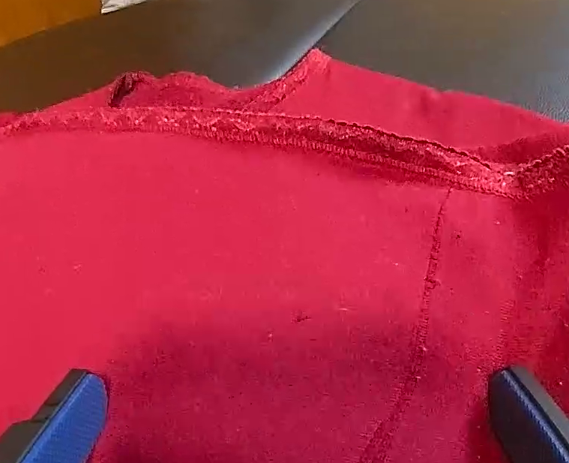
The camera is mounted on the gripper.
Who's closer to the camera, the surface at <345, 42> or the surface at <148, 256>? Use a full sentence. Between the surface at <345, 42> and the surface at <148, 256>, the one that comes first in depth is the surface at <148, 256>.
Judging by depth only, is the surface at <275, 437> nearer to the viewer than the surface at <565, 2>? Yes.
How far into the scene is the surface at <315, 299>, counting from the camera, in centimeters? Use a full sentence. The camera depth at the surface at <315, 299> is 12.5 cm.
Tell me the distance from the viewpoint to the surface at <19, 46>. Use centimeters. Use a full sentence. The camera sees the surface at <19, 46> at a depth of 69.0 cm.
